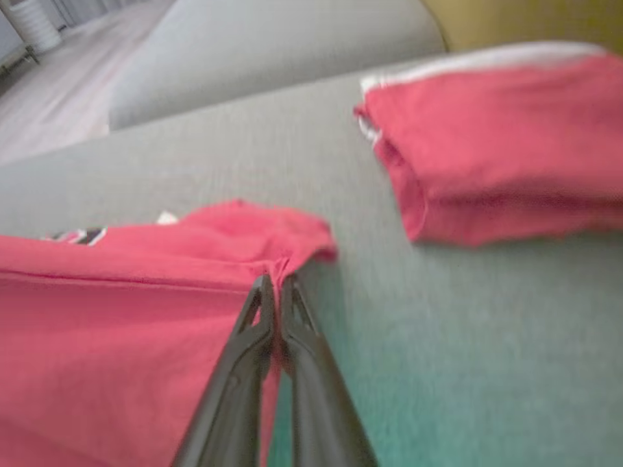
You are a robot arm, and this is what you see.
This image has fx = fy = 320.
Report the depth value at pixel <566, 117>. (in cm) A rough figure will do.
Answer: 16 cm
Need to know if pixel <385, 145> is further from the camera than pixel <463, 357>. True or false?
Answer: true
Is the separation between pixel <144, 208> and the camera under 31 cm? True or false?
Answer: true
